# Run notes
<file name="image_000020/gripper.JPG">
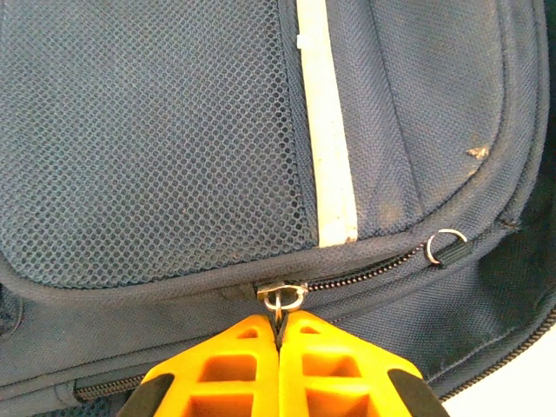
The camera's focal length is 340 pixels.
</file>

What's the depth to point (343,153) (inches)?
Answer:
roughly 3.7 in
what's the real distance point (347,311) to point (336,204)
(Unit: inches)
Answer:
roughly 1.8 in
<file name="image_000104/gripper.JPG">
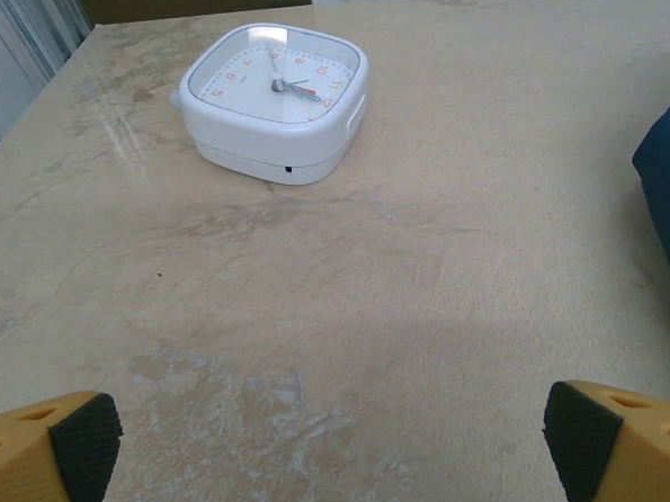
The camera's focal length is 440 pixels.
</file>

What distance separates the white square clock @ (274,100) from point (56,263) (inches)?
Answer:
roughly 5.6 in
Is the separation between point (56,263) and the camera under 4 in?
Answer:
nope
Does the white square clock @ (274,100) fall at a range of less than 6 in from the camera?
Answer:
nope
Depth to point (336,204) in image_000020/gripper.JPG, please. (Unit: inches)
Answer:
roughly 3.5 in
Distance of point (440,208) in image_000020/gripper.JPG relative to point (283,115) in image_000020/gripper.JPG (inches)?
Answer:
roughly 2.0 in
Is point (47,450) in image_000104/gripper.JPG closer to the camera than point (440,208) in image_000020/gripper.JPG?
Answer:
yep
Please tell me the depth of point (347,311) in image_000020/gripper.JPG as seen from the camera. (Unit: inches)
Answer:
roughly 4.5 in
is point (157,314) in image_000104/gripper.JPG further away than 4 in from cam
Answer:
yep
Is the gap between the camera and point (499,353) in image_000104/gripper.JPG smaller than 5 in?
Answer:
nope
